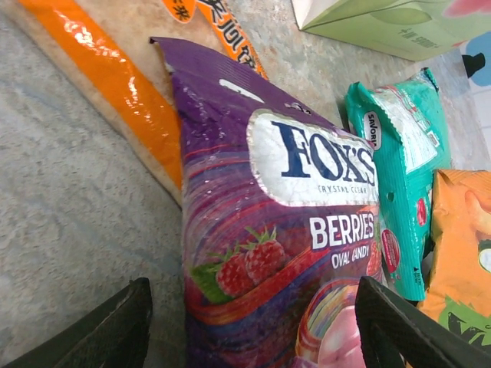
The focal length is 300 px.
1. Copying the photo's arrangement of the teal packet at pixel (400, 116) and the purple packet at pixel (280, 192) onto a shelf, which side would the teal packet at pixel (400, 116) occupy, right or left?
Right
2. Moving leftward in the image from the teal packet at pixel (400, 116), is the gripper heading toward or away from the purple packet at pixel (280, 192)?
Toward
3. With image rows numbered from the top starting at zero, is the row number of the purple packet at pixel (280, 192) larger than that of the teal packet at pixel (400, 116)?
Yes
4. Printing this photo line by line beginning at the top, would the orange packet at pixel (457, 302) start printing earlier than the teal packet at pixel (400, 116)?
No
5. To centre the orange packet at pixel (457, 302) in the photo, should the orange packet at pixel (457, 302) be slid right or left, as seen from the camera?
Left
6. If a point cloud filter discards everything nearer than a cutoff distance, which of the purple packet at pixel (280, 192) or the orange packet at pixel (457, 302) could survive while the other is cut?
The orange packet
